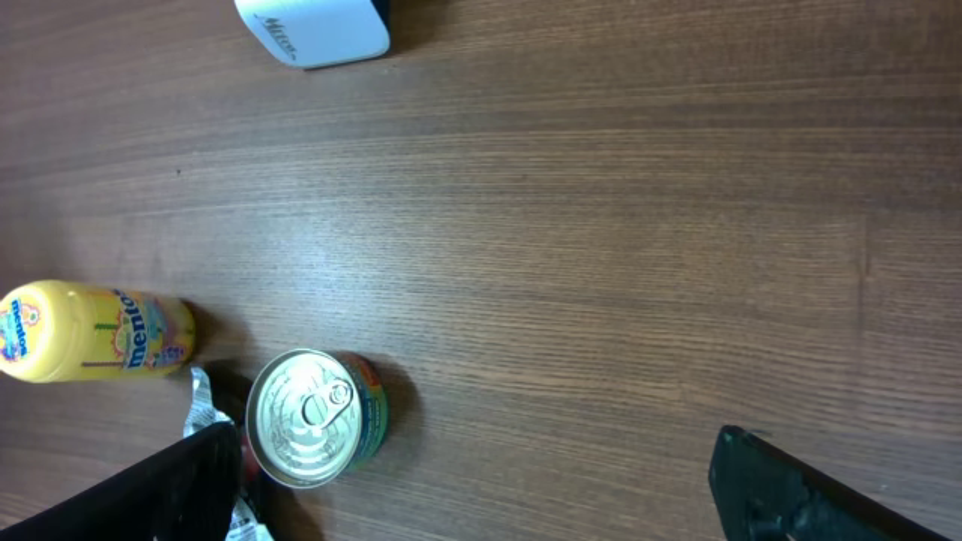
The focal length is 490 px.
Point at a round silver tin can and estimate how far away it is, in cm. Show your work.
Position in the image: (316, 423)
Edges: (249, 446), (380, 380)
Apparent size = √((380 − 249)² + (446 − 380)²) = 147 px
Actual size ≈ 8.1 cm
Distance from the camera = focal length × actual size / apparent size = 490 × 8.1 / 147 = 27.0 cm
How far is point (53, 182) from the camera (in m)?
0.413
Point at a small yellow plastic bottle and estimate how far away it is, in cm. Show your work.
Position in the image: (81, 331)
Edges: (97, 287), (97, 379)
Apparent size = 379 − 287 = 92 px
Actual size ≈ 5.4 cm
Distance from the camera = focal length × actual size / apparent size = 490 × 5.4 / 92 = 28.8 cm
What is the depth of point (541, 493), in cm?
25.5
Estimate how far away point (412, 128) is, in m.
0.315
